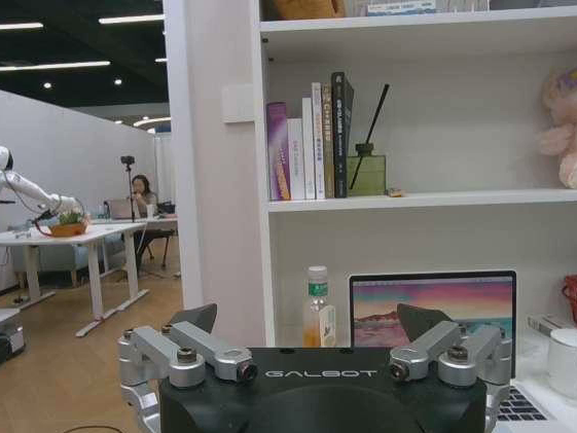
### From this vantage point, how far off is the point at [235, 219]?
about 1063 mm

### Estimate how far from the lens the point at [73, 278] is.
about 4340 mm

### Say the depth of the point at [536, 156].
about 1006 mm

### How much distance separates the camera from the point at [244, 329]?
about 1096 mm

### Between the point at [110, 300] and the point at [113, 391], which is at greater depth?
the point at [110, 300]

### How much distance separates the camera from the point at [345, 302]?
about 1064 mm

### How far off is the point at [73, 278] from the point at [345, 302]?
about 4128 mm

